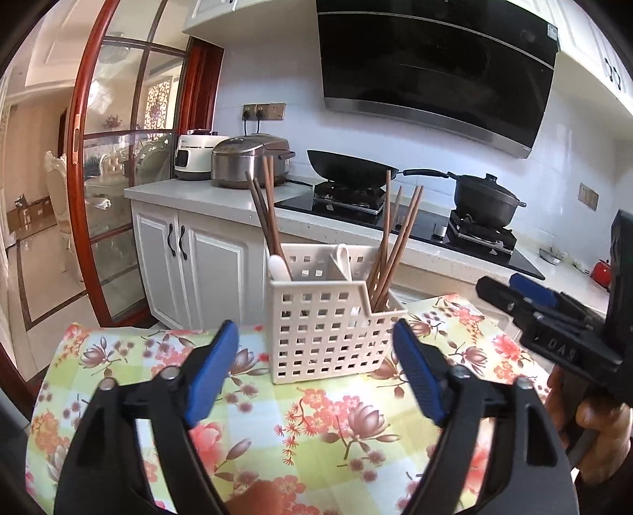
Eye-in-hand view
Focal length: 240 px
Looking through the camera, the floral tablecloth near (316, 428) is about 21.3 cm away.
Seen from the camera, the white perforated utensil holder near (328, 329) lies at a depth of 23.1 cm.
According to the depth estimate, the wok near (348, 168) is 66.0 cm from the camera.
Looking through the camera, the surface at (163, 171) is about 114.8 cm away.
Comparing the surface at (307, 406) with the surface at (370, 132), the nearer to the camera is the surface at (307, 406).
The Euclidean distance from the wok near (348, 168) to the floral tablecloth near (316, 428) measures 63.3 cm.
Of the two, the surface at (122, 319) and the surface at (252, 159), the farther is the surface at (122, 319).
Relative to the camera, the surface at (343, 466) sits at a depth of 17.2 cm.
